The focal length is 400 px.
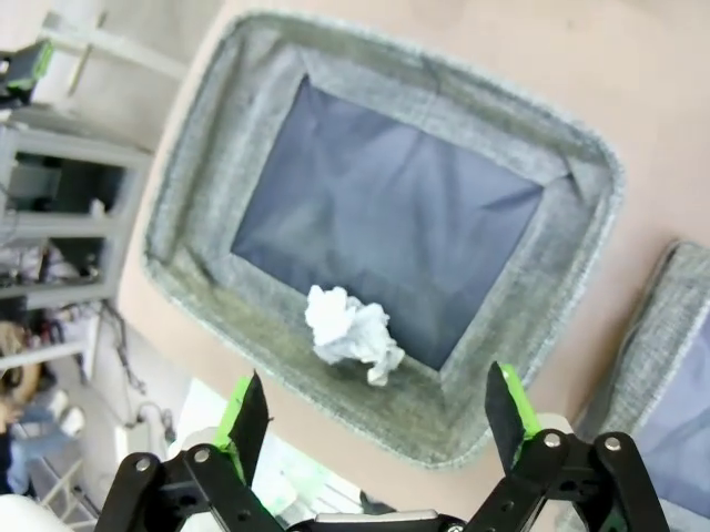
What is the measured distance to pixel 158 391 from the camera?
158.3 centimetres

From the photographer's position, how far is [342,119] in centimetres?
30.3

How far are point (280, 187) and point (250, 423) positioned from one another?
0.789ft

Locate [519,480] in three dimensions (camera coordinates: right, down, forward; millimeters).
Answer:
(39, 48, 81)

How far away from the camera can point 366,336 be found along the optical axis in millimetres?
281

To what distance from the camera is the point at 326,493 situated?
49.6 cm

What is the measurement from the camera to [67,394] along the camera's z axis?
1.893 m

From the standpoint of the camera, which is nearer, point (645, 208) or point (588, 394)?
point (645, 208)

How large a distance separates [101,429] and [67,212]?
1.173m

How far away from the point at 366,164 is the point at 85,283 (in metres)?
1.511

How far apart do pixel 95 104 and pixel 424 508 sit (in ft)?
6.975

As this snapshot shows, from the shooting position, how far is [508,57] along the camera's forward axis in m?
0.262

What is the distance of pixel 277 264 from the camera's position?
1.099 ft

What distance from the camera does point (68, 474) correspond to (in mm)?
1920

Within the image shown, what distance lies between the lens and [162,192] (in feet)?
0.934

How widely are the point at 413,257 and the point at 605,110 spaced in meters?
0.187

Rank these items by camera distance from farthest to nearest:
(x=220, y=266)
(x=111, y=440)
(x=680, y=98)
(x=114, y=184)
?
(x=111, y=440), (x=114, y=184), (x=220, y=266), (x=680, y=98)

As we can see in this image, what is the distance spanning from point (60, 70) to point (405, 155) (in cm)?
256.2

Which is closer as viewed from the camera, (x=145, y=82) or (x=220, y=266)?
(x=220, y=266)

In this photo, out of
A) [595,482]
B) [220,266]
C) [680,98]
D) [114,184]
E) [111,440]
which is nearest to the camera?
[595,482]

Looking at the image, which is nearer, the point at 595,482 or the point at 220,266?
the point at 595,482

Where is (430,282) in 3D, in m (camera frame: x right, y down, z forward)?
(0.057, 0.004, 0.293)

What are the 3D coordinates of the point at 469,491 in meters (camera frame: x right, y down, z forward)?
(0.098, 0.180, 0.298)
